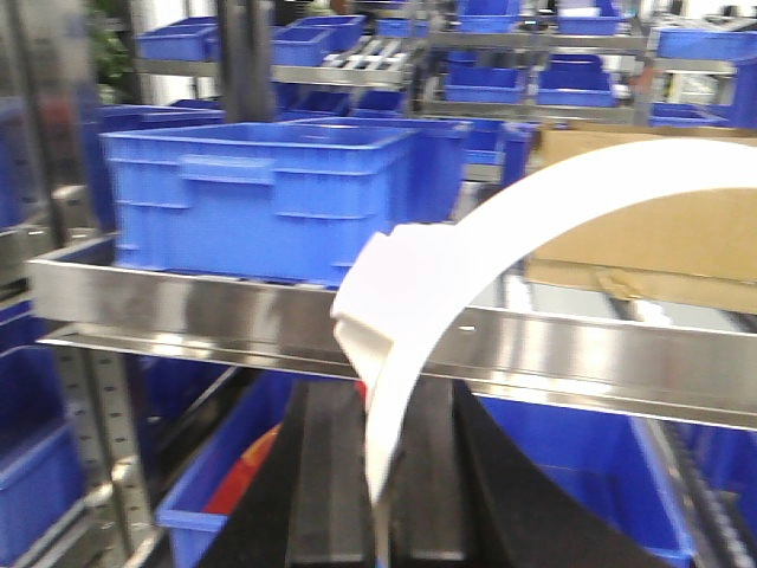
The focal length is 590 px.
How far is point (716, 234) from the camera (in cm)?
68.3
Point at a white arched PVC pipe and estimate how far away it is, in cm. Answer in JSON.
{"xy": [414, 278], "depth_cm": 10.6}
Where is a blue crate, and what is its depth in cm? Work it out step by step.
Location: (290, 198)
Edges: (115, 194), (389, 208)
Apparent size = √((389 - 115)² + (208 - 194)²) = 274 px
Real size ≈ 32.3 cm
Depth = focal length × real size / apparent size = 590 × 32.3 / 274 = 69.6 cm
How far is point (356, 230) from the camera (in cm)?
65.5
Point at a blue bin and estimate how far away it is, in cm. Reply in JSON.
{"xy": [40, 473], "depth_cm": 89.5}
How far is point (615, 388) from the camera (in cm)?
58.7
